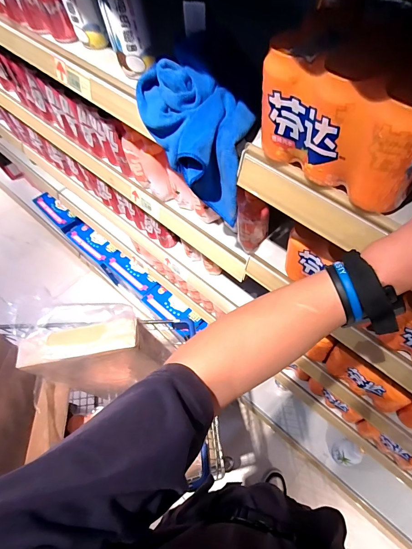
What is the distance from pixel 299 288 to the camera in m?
0.289

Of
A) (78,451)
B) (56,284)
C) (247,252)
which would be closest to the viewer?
(78,451)

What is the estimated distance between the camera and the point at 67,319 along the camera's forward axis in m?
0.788

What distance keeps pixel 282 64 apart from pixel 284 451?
1.421 m

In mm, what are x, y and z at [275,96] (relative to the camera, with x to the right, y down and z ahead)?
(78, -184, 356)

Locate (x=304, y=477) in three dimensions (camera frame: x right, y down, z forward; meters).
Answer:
(0.429, 0.887, 1.200)

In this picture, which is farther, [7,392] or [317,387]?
[317,387]

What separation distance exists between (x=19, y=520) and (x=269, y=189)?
0.412 metres

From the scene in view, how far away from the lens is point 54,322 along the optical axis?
792mm

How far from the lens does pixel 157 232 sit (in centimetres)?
99.7

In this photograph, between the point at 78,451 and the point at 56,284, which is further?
the point at 56,284

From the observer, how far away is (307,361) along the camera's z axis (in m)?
0.742

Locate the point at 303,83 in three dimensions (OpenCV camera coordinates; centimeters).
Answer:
(10.1, -18.4, 32.9)

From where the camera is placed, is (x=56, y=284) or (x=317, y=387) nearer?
(x=317, y=387)

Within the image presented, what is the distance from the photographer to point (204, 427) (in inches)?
10.49

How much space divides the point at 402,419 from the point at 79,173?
1233 millimetres

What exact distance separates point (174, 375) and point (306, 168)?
0.283 m

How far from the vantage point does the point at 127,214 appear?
1084 millimetres

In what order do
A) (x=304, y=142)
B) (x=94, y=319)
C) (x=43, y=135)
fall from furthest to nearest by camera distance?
(x=43, y=135)
(x=94, y=319)
(x=304, y=142)

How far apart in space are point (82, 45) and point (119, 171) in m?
0.248

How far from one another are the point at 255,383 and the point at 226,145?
1.036ft

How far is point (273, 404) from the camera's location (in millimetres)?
1277

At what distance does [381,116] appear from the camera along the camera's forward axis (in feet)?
0.927
